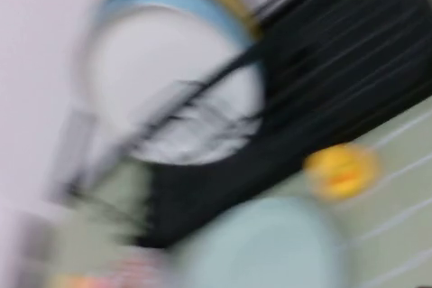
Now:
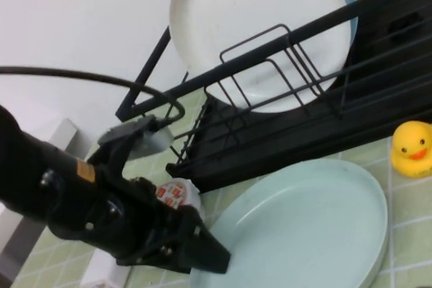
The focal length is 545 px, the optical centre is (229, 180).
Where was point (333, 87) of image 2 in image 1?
[259, 127]
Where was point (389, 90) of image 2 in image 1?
[308, 120]
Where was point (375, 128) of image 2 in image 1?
[305, 158]
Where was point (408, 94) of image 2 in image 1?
[325, 120]
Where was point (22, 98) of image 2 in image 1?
out of view
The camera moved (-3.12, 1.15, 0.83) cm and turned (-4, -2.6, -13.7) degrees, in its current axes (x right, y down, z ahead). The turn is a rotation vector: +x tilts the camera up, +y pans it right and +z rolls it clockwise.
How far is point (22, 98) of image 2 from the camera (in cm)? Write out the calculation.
In image 1: out of view, so can't triangulate
Estimated depth ≈ 99.1 cm
